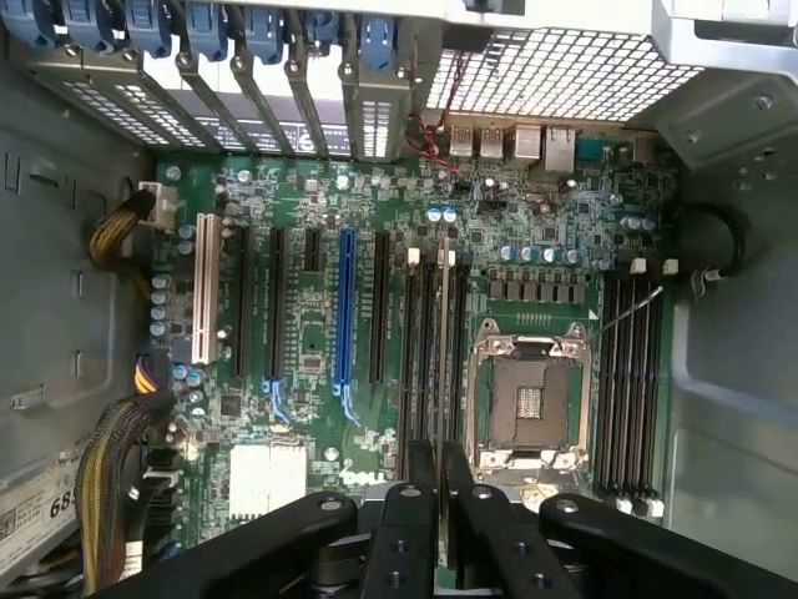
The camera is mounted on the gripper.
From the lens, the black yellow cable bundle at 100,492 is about 8.3 in away.
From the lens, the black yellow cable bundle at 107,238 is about 8.7 in away.
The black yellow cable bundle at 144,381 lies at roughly 10.0 in from the camera.
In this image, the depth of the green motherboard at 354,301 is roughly 11.7 in.
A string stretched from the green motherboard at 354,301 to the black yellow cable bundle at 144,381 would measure 4.8 in.
